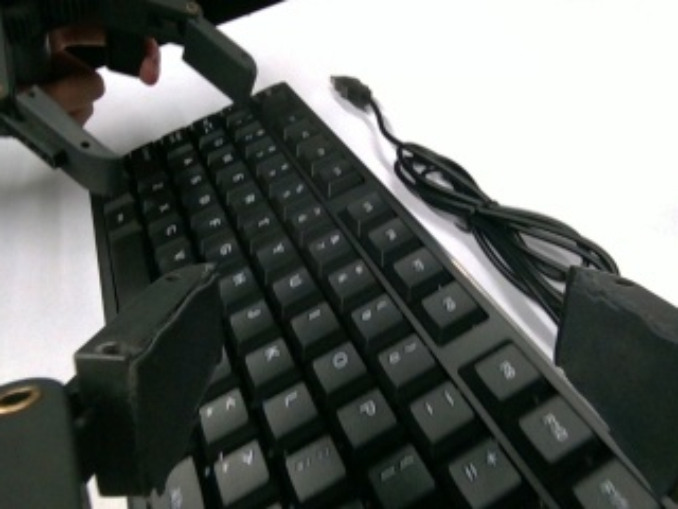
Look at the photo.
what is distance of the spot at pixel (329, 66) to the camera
About 31.9 cm.
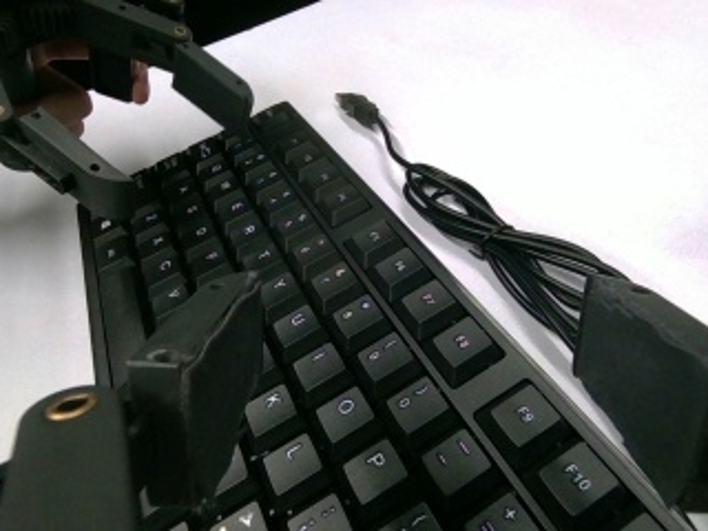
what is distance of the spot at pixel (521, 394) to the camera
About 12.8 cm.
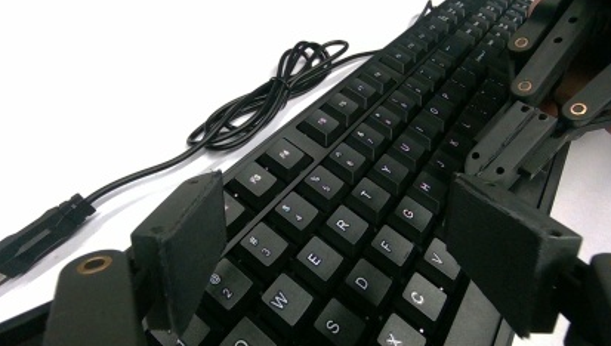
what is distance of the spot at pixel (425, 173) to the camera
About 15.1 cm.
